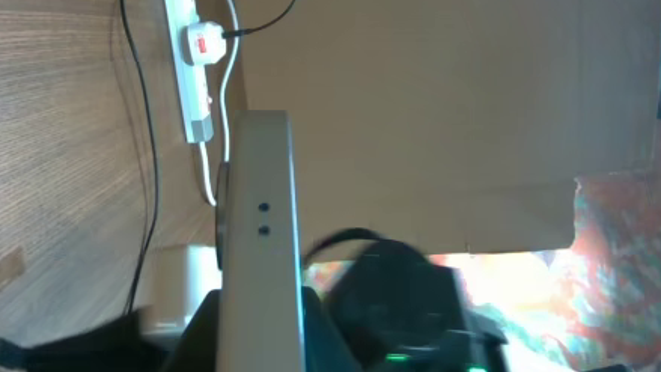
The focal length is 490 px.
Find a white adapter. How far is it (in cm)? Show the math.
Pixel: (196, 41)
Edge pixels: (175, 62), (222, 55)
Span in pixels = √((222 − 175)² + (62 − 55)²) = 48 px
Actual span ≈ 5.9 cm
Depth = focal length × actual span ÷ span in pixels = 490 × 5.9 ÷ 48 = 60.2 cm
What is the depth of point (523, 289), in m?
2.635
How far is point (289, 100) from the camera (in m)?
0.991
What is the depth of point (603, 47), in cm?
91.5
